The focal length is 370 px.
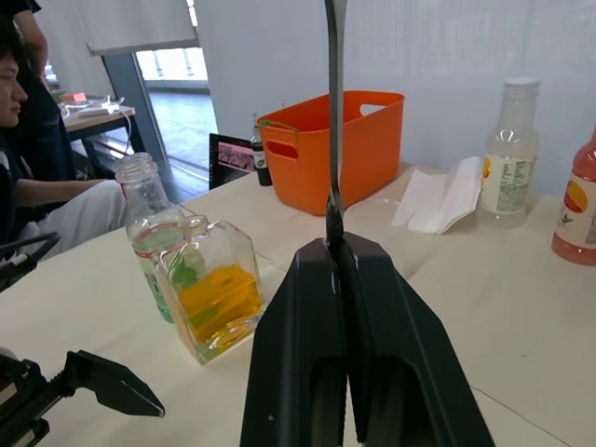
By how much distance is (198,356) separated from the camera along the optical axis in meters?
0.36

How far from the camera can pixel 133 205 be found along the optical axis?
1.190 ft

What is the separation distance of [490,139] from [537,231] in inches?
5.55

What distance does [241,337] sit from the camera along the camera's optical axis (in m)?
0.39

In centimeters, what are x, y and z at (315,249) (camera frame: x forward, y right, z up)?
(8.1, 0.4, -0.7)

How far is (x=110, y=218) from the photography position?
3.635 feet

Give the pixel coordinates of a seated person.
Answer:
[42, 193]

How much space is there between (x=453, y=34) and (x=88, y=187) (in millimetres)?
1141

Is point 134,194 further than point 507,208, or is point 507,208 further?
point 507,208

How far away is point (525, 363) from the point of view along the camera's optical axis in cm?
31.8

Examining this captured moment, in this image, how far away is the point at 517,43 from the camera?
1.981 ft

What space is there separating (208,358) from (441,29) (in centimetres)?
69.7

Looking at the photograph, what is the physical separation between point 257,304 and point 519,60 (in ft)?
1.95

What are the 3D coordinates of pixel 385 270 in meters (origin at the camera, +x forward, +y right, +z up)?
(0.073, 0.018, -0.010)

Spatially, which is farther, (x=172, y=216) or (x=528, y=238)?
(x=528, y=238)

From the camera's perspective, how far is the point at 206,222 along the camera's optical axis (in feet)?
1.17

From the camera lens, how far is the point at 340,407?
0.06 meters
